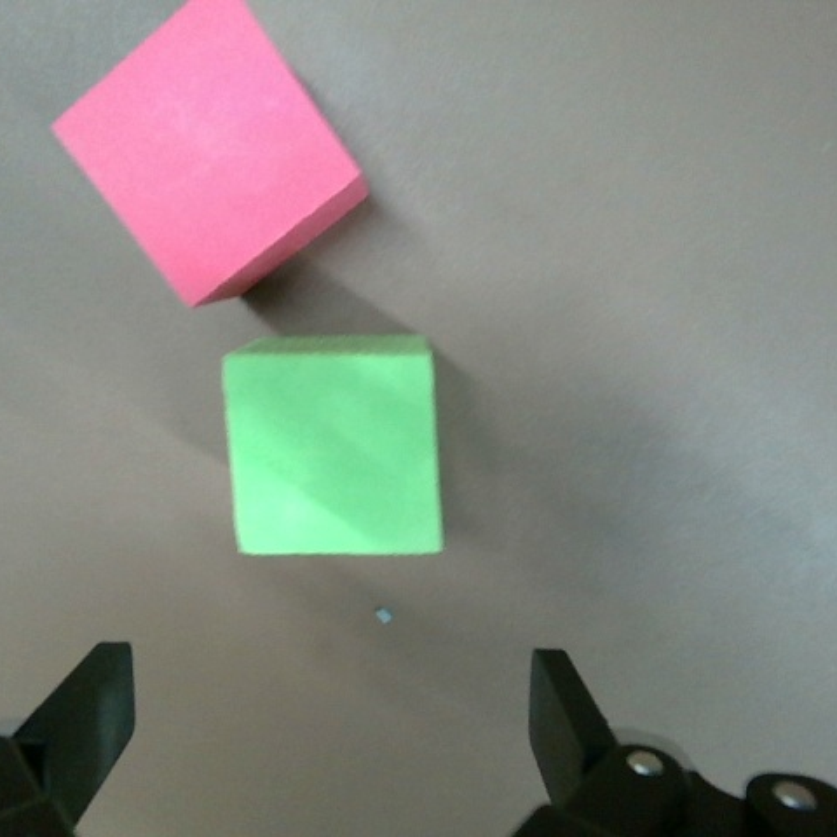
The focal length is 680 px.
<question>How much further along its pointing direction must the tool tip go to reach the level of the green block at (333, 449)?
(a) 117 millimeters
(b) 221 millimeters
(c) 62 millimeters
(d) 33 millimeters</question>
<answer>d</answer>
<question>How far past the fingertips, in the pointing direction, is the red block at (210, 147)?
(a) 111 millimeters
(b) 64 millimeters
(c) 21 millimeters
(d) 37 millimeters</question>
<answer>c</answer>
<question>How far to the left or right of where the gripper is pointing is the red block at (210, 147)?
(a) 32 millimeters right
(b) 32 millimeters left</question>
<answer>b</answer>
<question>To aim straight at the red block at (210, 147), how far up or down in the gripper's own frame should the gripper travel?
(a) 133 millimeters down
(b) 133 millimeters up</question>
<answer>b</answer>
